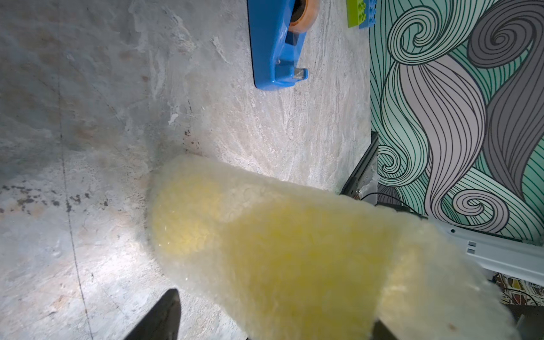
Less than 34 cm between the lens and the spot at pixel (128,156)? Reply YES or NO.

YES.

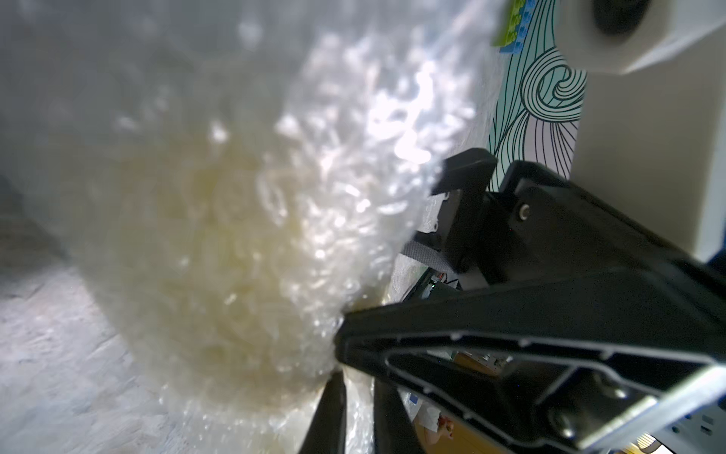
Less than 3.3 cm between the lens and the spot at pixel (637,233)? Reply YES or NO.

NO.

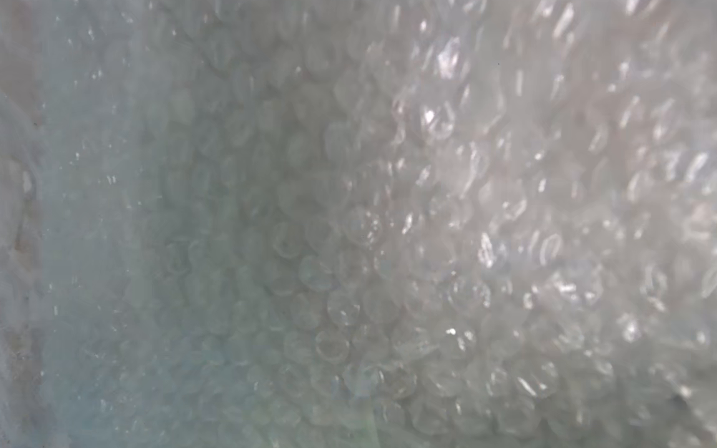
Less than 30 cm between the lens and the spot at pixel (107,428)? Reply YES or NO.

YES.

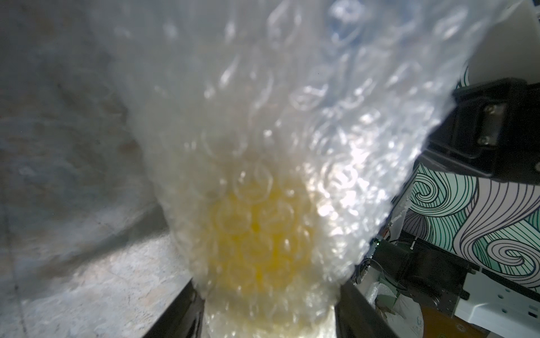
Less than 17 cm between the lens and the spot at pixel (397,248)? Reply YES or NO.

NO.

